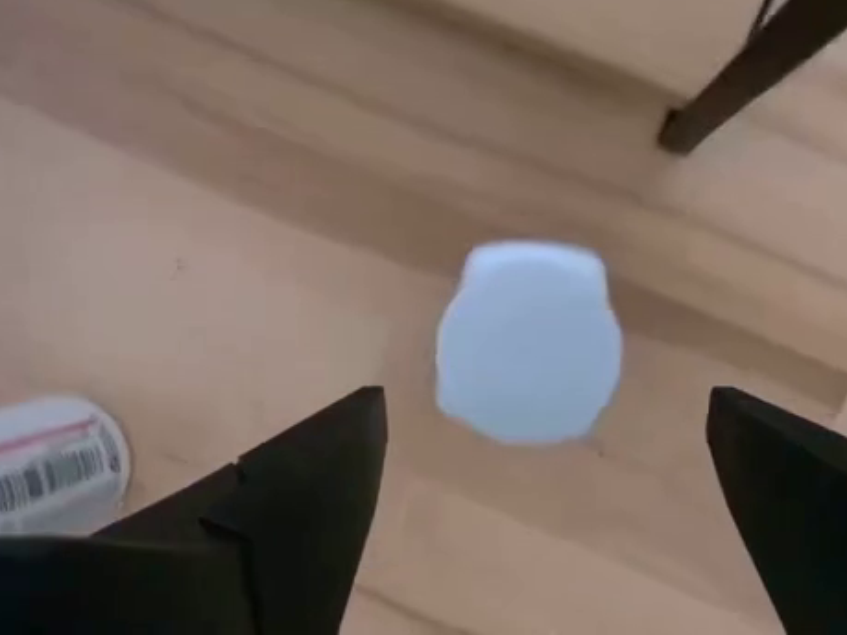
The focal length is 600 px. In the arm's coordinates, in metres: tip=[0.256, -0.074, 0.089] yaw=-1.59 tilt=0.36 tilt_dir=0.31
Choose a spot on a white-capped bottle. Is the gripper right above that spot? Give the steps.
White-capped bottle: pixel (528, 342)
Going straight down, the gripper lands at: (556, 393)
Error right in the picture ≈ -0.006 m
Error up in the picture ≈ 0.010 m
Picture right, in the arm's axes = (cos(yaw), sin(yaw)) = (cos(-1.59), sin(-1.59)) = (-0.019, -1.000)
Picture up, in the arm's axes = (-sin(yaw), cos(yaw)) = (1.000, -0.019)
Move = error right × picture right + error up × picture up = -0.006 × (-0.019, -1.000) + 0.010 × (1.000, -0.019) = (0.010, 0.006) m
New position = tip + move = (0.256, -0.074) + (0.010, 0.006) = (0.266, -0.068) m
Length of the move = √(0.010² + 0.006²) = 0.012 m
Lined up (within 0.02 m)? 0.012 < 0.02, so yes
